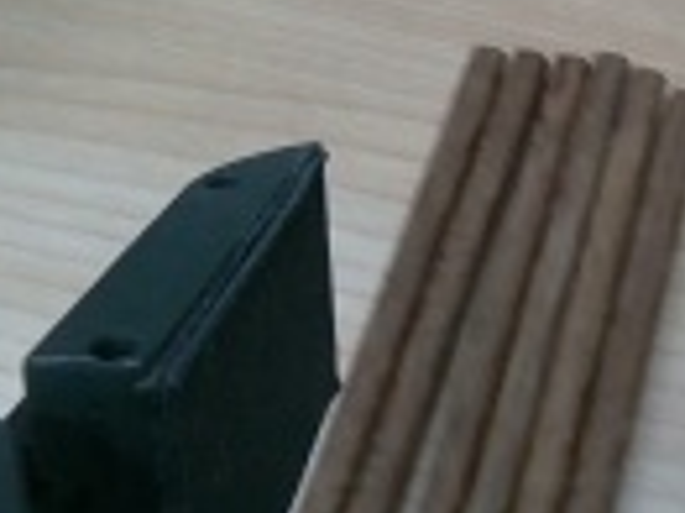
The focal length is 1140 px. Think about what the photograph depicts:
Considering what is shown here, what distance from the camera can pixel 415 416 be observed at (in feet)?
0.567

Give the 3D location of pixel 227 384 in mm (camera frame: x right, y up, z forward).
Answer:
(-7, -8, 80)

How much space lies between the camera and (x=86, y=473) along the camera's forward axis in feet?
0.244

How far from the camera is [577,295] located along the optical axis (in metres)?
0.178

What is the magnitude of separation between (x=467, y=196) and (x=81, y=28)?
0.312ft

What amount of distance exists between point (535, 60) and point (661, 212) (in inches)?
1.60

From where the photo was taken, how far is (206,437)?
0.078 meters

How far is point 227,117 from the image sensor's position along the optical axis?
8.69 inches

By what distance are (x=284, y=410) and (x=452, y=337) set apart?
0.296 feet

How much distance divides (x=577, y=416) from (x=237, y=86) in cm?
9.7

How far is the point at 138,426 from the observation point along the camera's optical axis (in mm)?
72

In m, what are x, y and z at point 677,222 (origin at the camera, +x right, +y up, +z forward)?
(0.056, 0.005, 0.184)

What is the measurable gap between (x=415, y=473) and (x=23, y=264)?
0.081m

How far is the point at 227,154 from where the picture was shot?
21.6 centimetres

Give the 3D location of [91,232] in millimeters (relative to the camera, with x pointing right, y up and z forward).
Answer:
(-42, 5, 211)

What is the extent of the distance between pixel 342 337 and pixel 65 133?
0.072m

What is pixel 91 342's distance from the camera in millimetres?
75

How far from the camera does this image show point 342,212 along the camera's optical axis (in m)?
0.203

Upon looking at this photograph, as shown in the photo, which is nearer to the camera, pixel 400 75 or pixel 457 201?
pixel 457 201
